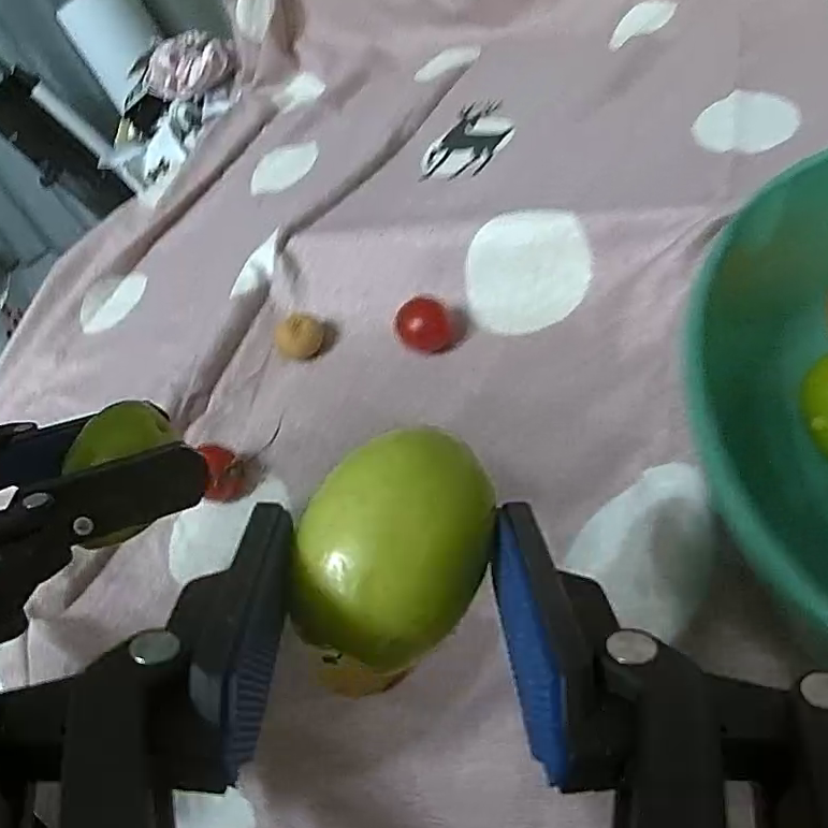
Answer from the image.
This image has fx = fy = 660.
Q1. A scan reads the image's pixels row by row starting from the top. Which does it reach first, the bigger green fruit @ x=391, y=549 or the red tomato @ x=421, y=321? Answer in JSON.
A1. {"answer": "the red tomato"}

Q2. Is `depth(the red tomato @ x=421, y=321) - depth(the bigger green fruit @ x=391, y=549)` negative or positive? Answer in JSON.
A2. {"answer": "positive"}

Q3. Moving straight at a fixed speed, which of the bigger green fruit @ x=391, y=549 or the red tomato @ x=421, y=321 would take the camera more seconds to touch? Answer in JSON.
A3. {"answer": "the red tomato"}

